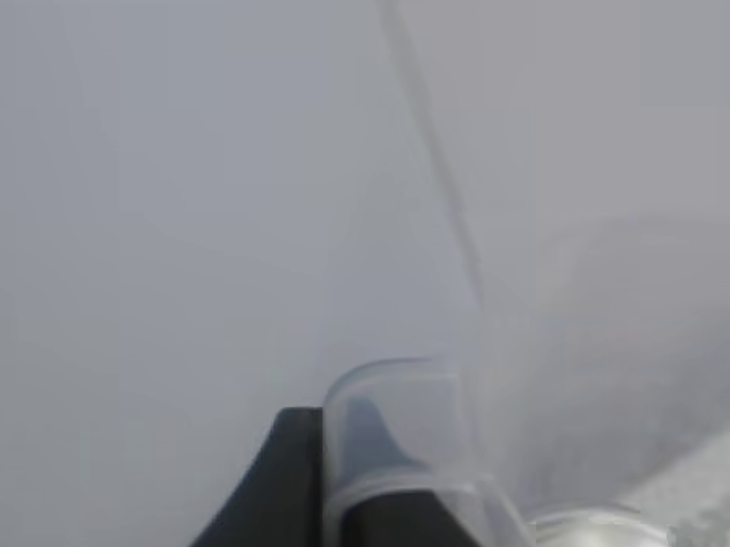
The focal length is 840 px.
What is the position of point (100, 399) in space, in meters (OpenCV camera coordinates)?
(-0.129, 0.062, 0.409)

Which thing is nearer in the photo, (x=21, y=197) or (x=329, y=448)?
(x=329, y=448)

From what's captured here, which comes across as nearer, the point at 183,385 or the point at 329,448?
the point at 329,448

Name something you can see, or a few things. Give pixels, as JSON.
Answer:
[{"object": "rice scoop", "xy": [572, 437]}]

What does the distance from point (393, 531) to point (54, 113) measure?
0.35 metres

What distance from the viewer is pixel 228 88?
419 mm

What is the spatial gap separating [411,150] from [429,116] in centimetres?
2.2

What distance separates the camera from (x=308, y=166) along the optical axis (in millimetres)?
439

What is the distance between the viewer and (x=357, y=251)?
45.5 cm

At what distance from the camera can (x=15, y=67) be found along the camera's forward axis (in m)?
0.39

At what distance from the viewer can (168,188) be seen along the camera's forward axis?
1.340ft

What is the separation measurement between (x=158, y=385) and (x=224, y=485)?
0.204 ft

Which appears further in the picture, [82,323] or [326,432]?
[82,323]

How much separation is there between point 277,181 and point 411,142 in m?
0.08

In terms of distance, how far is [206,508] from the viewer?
42.6cm

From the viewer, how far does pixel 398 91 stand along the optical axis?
45.6cm

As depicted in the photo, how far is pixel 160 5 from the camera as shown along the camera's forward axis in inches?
16.02

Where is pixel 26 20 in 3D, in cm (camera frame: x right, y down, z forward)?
(-15.7, -11.8, 38.8)
